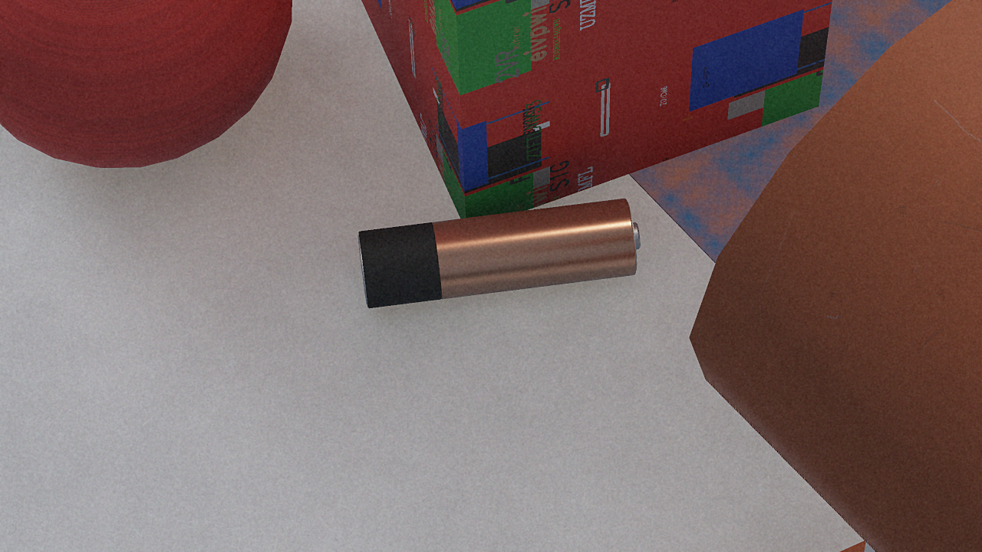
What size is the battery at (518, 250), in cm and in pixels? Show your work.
Physical size ≈ 5.1 cm
Opposite edges: (361, 270), (639, 235)
Apparent size = sqrt((639 - 361)^2 + (270 - 235)^2) = 280 px
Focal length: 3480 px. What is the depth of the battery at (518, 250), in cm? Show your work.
Distance from the camera = focal length * physical size / apparent size = 3480 * 5.1 / 280 = 63.4 cm
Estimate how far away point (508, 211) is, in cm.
64.9
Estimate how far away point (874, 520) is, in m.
0.423
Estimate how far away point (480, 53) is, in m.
0.597
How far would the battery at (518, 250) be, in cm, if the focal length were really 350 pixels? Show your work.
Distance from the camera = focal length * physical size / apparent size = 350 * 5.1 / 280 = 6.4 cm
